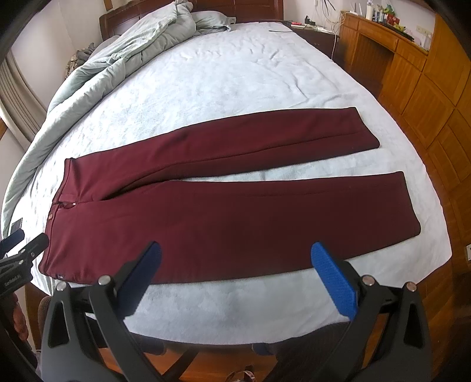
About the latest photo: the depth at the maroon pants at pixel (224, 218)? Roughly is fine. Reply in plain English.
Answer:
I'd estimate 0.28 m.
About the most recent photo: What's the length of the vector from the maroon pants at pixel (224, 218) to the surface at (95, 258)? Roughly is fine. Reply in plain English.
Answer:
Roughly 0.29 m in a straight line.
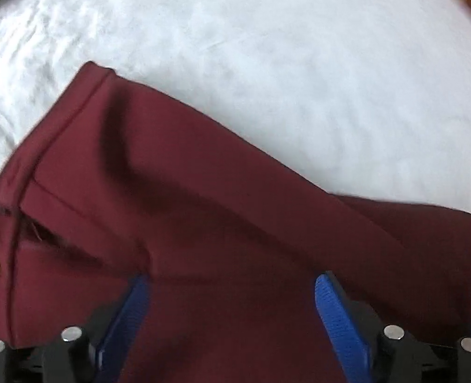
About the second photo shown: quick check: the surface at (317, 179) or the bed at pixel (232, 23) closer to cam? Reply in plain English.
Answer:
The surface at (317, 179) is closer.
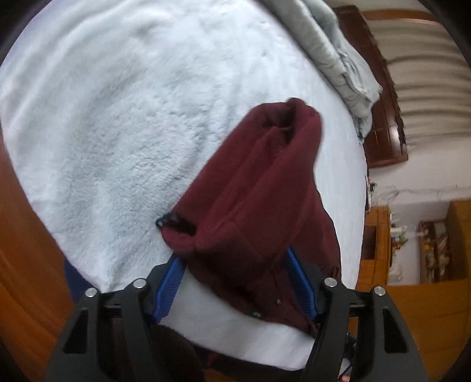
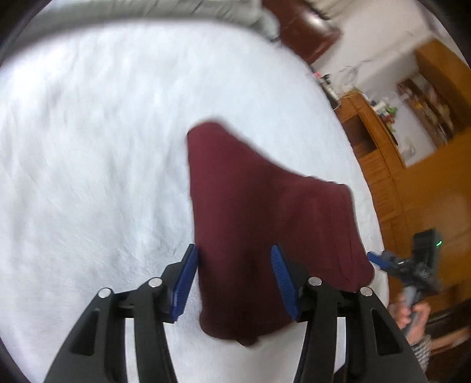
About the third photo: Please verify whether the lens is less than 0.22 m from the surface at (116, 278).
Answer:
Yep
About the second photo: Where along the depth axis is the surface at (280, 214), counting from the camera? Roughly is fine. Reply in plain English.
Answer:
Its depth is about 0.22 m.
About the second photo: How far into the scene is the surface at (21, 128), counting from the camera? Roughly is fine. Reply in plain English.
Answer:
0.23 m.
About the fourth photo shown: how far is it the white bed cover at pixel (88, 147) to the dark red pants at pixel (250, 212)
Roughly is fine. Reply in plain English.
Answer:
I get 0.18 m.
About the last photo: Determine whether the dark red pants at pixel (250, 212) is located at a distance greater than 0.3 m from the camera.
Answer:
Nope
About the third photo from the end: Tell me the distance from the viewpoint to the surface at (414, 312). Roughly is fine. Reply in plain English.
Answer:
The surface at (414, 312) sits about 0.21 m away.
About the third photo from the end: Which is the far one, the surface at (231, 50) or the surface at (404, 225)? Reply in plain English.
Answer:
The surface at (231, 50), it's more distant.
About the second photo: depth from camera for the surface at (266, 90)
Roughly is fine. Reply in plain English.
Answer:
Roughly 0.30 m.
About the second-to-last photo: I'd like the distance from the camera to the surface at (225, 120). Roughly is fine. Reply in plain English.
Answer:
Approximately 0.14 m.
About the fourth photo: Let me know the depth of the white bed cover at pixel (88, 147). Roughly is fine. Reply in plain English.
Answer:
That's 0.14 m.
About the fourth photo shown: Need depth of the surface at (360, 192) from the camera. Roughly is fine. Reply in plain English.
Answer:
It's roughly 0.56 m from the lens.
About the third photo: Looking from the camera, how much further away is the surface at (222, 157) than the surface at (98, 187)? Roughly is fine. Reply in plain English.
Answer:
The surface at (222, 157) is 0.06 m farther back.
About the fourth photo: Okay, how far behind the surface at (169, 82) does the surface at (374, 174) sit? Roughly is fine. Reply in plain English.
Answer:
Close to 1.16 m.
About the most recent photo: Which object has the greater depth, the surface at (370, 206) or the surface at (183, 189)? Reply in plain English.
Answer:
The surface at (370, 206), I'd say.
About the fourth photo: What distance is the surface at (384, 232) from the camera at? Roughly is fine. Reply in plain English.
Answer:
Close to 1.19 m.
